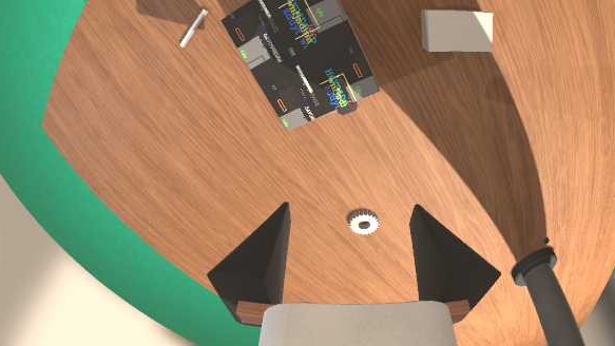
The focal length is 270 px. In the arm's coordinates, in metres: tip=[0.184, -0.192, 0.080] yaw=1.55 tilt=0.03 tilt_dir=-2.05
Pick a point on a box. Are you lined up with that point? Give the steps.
Box: at (302, 49)
Where the gripper would land: (349, 114)
Error right in the image: about -0.032 m
Error up in the image: about 0.067 m
Image right, in the arm's axes = (cos(yaw), sin(yaw)) = (cos(1.55), sin(1.55)) = (0.021, 1.000)
Image up, in the arm's axes = (-sin(yaw), cos(yaw)) = (-1.000, 0.021)
Move = error right * image right + error up * image up = -0.032 * (0.021, 1.000) + 0.067 * (-1.000, 0.021) = (-0.068, -0.031) m
New position = tip + move = (0.184, -0.192) + (-0.068, -0.031) = (0.116, -0.223) m
Distance to move = sqrt((-0.068)^2 + (-0.031)^2) = 0.075 m
Lined up (within 0.02 m)? 0.075 >= 0.02, so no
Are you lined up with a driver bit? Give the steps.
Driver bit: at (193, 27)
Where the gripper would land: (349, 114)
Error right in the image: about -0.135 m
Error up in the image: about 0.082 m
Image right, in the arm's axes = (cos(yaw), sin(yaw)) = (cos(1.55), sin(1.55)) = (0.021, 1.000)
Image up, in the arm's axes = (-sin(yaw), cos(yaw)) = (-1.000, 0.021)
Move = error right * image right + error up * image up = -0.135 * (0.021, 1.000) + 0.082 * (-1.000, 0.021) = (-0.085, -0.133) m
New position = tip + move = (0.184, -0.192) + (-0.085, -0.133) = (0.099, -0.325) m
Distance to move = sqrt((-0.085)^2 + (-0.133)^2) = 0.158 m
Lined up (within 0.02 m)? 0.158 >= 0.02, so no
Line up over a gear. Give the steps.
Gear: at (361, 217)
Where the gripper would land: (349, 114)
Error right in the image: about 0.019 m
Error up in the image: about -0.119 m
Image right, in the arm's axes = (cos(yaw), sin(yaw)) = (cos(1.55), sin(1.55)) = (0.021, 1.000)
Image up, in the arm's axes = (-sin(yaw), cos(yaw)) = (-1.000, 0.021)
Move = error right * image right + error up * image up = 0.019 * (0.021, 1.000) + (-0.119) * (-1.000, 0.021) = (0.119, 0.017) m
New position = tip + move = (0.184, -0.192) + (0.119, 0.017) = (0.303, -0.175) m
Distance to move = sqrt(0.119^2 + 0.017^2) = 0.120 m
Lined up before moving (within 0.02 m)? 0.120 >= 0.02, so no
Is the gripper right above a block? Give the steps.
Block: at (457, 31)
Where the gripper would land: (349, 114)
Error right in the image: about 0.077 m
Error up in the image: about 0.084 m
Image right, in the arm's axes = (cos(yaw), sin(yaw)) = (cos(1.55), sin(1.55)) = (0.021, 1.000)
Image up, in the arm's axes = (-sin(yaw), cos(yaw)) = (-1.000, 0.021)
Move = error right * image right + error up * image up = 0.077 * (0.021, 1.000) + 0.084 * (-1.000, 0.021) = (-0.082, 0.079) m
New position = tip + move = (0.184, -0.192) + (-0.082, 0.079) = (0.102, -0.113) m
Distance to move = sqrt((-0.082)^2 + 0.079^2) = 0.114 m
Lined up (within 0.02 m)? 0.114 >= 0.02, so no
